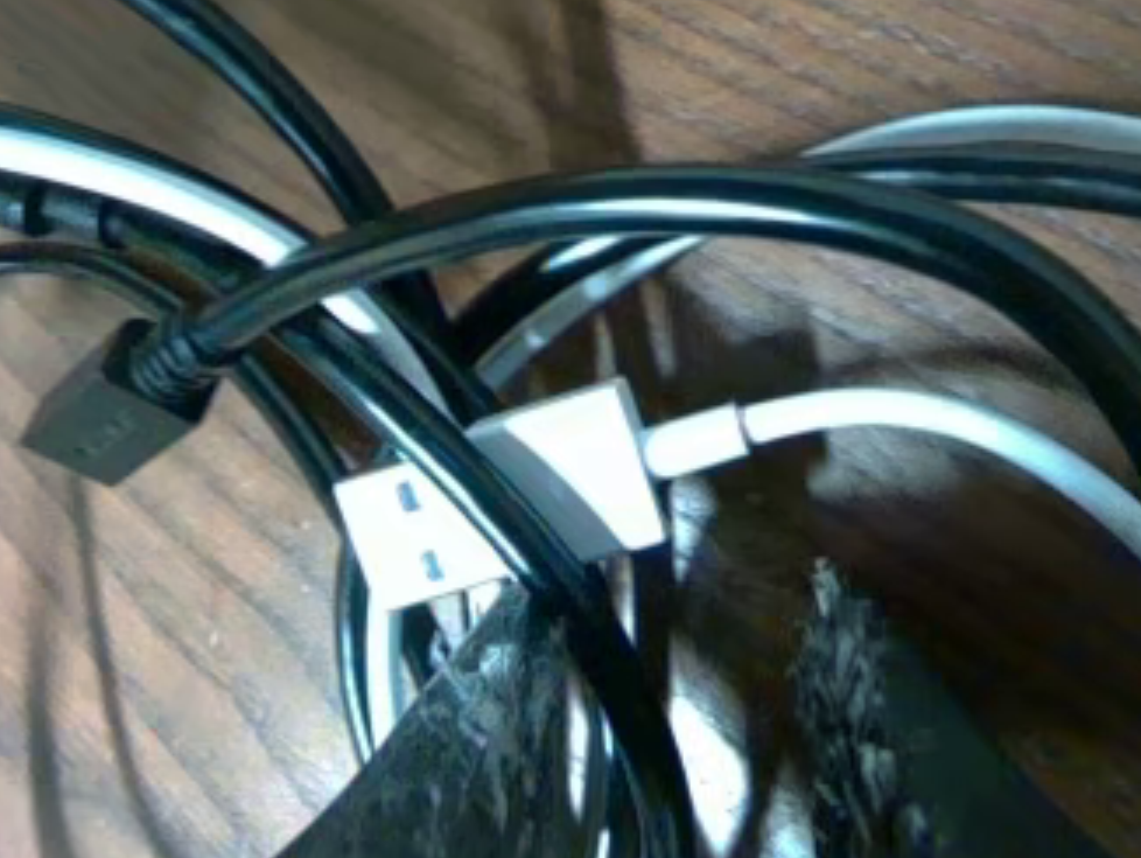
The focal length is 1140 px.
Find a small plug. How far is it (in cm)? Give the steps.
Pixel: (120, 411)
Edges: (79, 369), (156, 454)
Size in the image = √((156 − 79)² + (454 − 369)²) = 115 px
True size ≈ 1.1 cm
Depth = focal length × true size / size in the image = 1140 × 1.1 / 115 = 10.9 cm
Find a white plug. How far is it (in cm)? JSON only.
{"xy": [558, 446], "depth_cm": 9.1}
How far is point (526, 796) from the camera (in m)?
0.07
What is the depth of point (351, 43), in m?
0.13
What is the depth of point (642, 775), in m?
0.09
